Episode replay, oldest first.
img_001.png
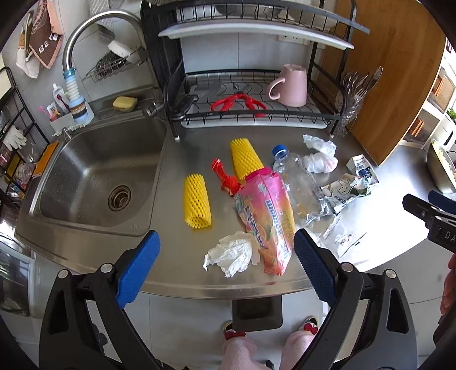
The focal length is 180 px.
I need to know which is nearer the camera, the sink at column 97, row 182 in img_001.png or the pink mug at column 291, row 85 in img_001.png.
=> Should be the pink mug.
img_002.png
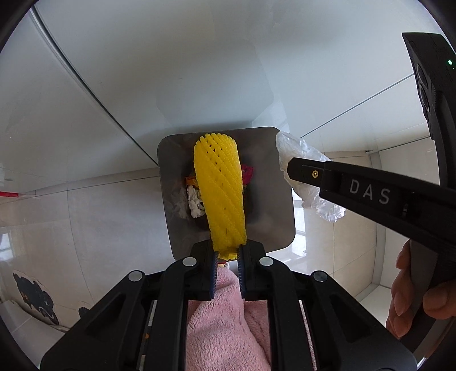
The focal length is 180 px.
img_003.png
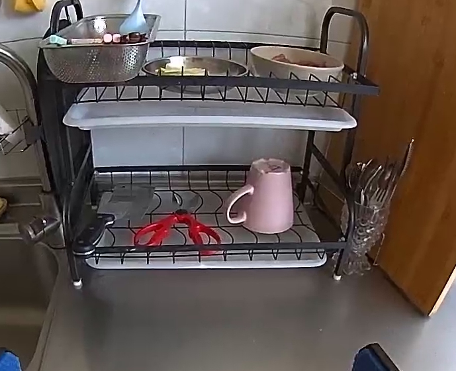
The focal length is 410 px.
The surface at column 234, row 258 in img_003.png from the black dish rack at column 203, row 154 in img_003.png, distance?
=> They're about 24.9 cm apart.
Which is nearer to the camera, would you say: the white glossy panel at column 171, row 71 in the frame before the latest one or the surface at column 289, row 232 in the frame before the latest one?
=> The white glossy panel at column 171, row 71 in the frame before the latest one is closer.
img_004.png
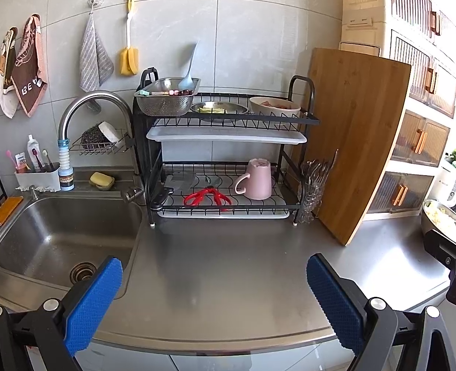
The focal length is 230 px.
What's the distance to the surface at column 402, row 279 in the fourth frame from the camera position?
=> Somewhere near 44.2 cm.
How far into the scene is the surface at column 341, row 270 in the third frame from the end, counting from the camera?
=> 70.8 cm, roughly.
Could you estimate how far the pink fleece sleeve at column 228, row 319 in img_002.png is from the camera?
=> Somewhere near 29.9 cm.
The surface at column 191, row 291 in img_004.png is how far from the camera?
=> Its depth is about 42.6 cm.
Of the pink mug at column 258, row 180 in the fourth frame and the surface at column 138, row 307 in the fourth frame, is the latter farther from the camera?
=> Nope
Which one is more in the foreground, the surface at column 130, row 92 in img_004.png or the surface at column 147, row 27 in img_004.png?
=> Going with the surface at column 147, row 27 in img_004.png.
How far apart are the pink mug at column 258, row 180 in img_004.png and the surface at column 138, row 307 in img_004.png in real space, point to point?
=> They're about 44.3 cm apart.
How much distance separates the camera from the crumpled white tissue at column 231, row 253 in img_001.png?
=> I'd estimate 22.6 cm.
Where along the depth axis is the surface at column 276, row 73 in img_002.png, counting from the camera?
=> The camera is 15.3 cm from the surface at column 276, row 73 in img_002.png.
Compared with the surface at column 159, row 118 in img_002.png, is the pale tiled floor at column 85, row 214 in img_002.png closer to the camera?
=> Nope
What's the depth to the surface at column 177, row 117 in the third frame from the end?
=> Looks like 23.1 cm.
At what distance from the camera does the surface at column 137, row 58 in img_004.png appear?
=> 55.1 cm from the camera.
